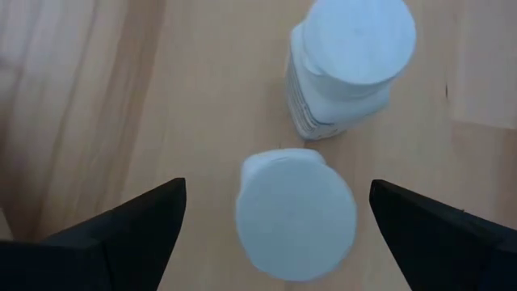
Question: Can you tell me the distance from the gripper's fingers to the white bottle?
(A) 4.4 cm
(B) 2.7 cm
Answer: B

